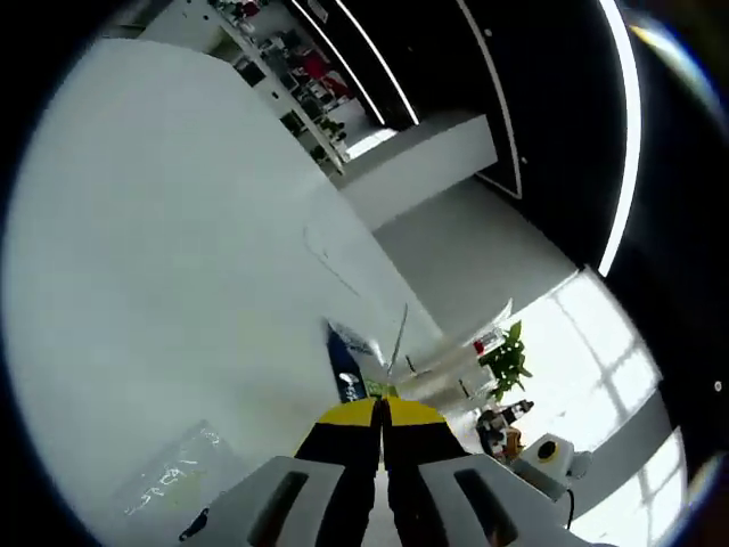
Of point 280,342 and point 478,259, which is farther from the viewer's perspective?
point 478,259

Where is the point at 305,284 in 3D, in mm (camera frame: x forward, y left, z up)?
(253, 75, 3)

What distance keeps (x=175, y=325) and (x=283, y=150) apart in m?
0.563

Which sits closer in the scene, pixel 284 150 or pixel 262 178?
pixel 262 178

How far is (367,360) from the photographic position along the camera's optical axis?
0.913 feet

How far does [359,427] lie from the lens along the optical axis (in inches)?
3.16

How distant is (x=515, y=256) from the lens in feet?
7.657

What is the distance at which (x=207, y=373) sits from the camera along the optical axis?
0.307 ft

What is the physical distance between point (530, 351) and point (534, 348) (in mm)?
57

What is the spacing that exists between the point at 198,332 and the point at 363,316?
28.2 centimetres

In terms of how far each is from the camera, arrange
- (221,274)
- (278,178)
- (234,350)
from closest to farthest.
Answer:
(234,350) → (221,274) → (278,178)

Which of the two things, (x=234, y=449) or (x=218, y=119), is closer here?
(x=234, y=449)

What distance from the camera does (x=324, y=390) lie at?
0.177 m

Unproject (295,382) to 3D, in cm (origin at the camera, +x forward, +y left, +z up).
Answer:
(15.3, 5.6, -6.7)

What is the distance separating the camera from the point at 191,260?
0.118 metres

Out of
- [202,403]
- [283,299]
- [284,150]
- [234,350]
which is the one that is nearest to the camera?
[202,403]

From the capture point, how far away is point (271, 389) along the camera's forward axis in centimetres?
12.9

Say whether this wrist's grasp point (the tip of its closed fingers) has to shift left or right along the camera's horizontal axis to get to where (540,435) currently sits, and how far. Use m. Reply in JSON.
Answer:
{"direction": "right", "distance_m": 1.506}

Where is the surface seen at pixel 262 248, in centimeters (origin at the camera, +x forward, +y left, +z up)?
(20.8, 10.7, 3.6)

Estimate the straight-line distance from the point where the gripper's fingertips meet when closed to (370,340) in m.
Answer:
0.209

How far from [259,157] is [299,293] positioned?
268 millimetres

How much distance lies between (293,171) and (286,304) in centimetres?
41.3

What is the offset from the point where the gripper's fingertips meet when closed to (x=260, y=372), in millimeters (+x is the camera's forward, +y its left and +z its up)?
(4, 68, -1)

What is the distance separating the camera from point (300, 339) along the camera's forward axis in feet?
0.618

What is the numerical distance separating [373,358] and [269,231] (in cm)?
19.6

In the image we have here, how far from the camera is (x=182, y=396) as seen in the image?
0.073m

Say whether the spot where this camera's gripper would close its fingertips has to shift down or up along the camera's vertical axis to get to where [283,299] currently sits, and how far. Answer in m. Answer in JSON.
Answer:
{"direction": "up", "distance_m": 0.040}
